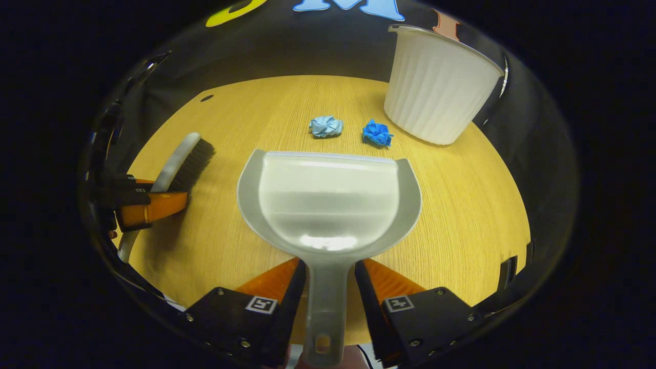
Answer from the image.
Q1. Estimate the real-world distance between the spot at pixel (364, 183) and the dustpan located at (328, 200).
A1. 5.0 cm

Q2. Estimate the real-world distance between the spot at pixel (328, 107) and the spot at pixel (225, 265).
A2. 35.7 cm

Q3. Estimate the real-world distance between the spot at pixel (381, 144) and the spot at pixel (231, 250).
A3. 26.3 cm

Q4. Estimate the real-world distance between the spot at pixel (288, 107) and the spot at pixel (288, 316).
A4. 37.3 cm

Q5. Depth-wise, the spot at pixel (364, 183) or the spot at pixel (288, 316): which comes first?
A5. the spot at pixel (288, 316)

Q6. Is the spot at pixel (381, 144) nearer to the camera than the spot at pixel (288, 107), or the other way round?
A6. the spot at pixel (381, 144)

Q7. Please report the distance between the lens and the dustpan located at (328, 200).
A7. 18.6 cm

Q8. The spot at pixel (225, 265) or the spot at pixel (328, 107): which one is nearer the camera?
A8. the spot at pixel (225, 265)

